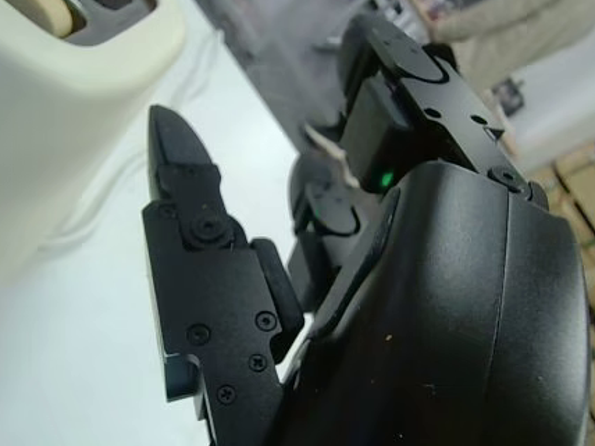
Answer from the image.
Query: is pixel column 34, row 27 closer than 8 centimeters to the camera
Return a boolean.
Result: False
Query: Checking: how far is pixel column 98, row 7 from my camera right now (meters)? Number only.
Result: 0.158
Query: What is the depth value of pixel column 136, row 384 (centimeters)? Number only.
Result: 24.5
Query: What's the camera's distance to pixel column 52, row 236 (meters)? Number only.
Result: 0.255
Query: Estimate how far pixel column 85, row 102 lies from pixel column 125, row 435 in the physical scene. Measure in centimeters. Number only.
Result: 18.3
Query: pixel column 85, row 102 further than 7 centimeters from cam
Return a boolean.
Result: True
